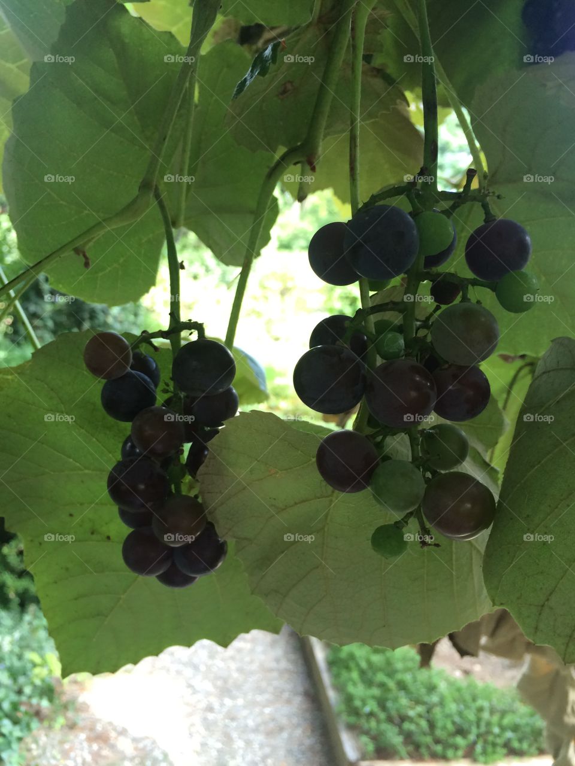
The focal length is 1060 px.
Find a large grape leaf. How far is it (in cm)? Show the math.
Pixel: (338, 547)
Edges: (209, 458), (448, 631)
Apparent size = √((448 − 209)² + (631 − 458)²) = 295 px
Real size ≈ 8.7 cm
Depth = focal length × real size ÷ apparent size = 1060 × 8.7 ÷ 295 = 31.3 cm
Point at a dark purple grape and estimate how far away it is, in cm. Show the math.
Pixel: (459, 505)
Edges: (426, 489), (492, 522)
Apparent size = √((492 − 426)² + (522 − 489)²) = 74 px
Real size ≈ 1.8 cm
Depth = focal length × real size ÷ apparent size = 1060 × 1.8 ÷ 74 = 25.8 cm
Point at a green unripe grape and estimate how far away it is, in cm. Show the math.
Pixel: (398, 486)
Edges: (375, 470), (420, 502)
Apparent size = √((420 − 375)² + (502 − 470)²) = 55 px
Real size ≈ 1.3 cm
Depth = focal length × real size ÷ apparent size = 1060 × 1.3 ÷ 55 = 25.1 cm
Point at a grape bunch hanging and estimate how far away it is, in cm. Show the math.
Pixel: (410, 364)
Edges: (398, 554), (422, 210)
Apparent size = √((422 − 398)² + (554 − 210)²) = 345 px
Real size ≈ 8.6 cm
Depth = focal length × real size ÷ apparent size = 1060 × 8.6 ÷ 345 = 26.4 cm
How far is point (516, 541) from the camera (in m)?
0.259
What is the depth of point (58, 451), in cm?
36.3
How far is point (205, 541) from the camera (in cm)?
31.6
